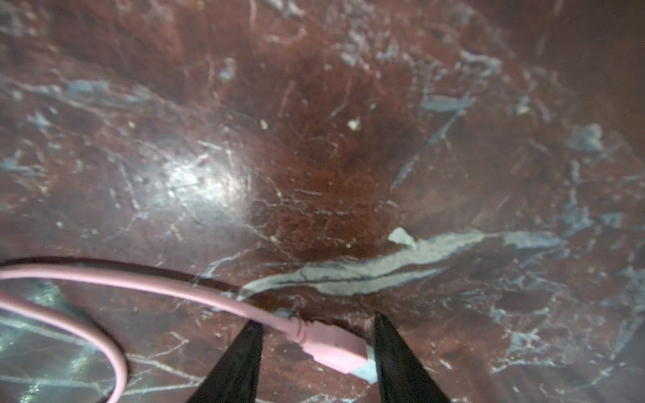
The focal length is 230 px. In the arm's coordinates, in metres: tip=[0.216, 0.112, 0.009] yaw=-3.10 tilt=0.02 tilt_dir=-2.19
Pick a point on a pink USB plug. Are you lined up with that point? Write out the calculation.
Pink USB plug: pixel (334, 348)
Going straight down, the gripper lands at: (314, 326)
Offset right in the picture: about 0.009 m
Offset up in the picture: about -0.006 m
Picture right, in the arm's axes = (cos(yaw), sin(yaw)) = (cos(-3.10), sin(-3.10)) = (-0.999, -0.042)
Picture up, in the arm's axes = (-sin(yaw), cos(yaw)) = (0.042, -0.999)
Move = offset right * picture right + offset up * picture up = 0.009 * (-0.999, -0.042) + (-0.006) * (0.042, -0.999) = (-0.009, 0.006) m
Target = tip + move = (0.216, 0.112) + (-0.009, 0.006) = (0.207, 0.118) m
Distance to move = sqrt((-0.009)^2 + 0.006^2) = 0.011 m
Lined up (within 0.02 m)? 0.011 < 0.02, so yes
